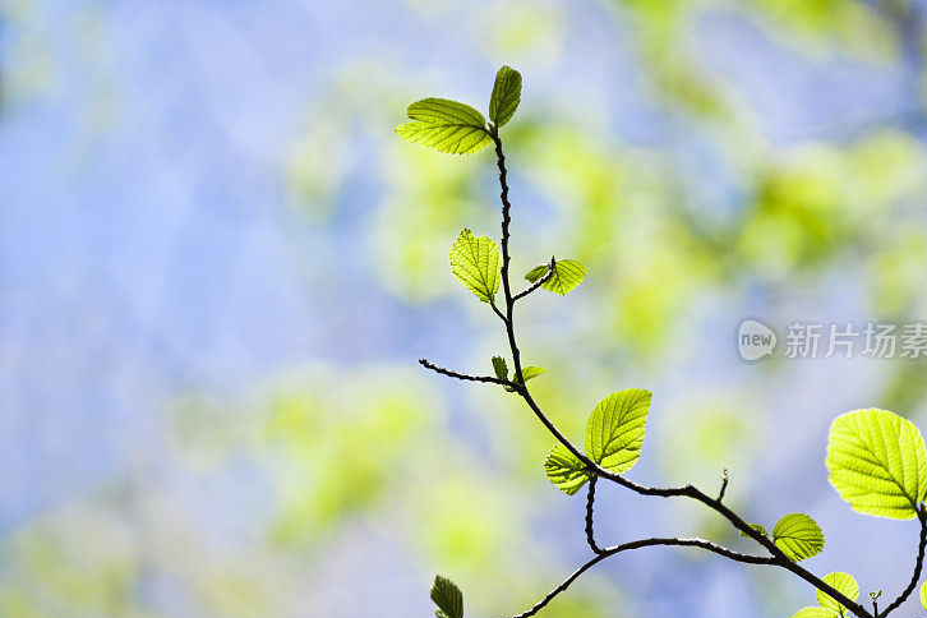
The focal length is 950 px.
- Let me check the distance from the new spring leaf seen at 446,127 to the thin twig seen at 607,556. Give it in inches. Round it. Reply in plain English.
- Roughly 6 in in a straight line.
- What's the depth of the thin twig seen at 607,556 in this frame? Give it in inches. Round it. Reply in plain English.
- Somewhere near 12 in.
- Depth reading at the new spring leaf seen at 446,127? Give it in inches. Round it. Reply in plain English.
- Its depth is about 13 in.
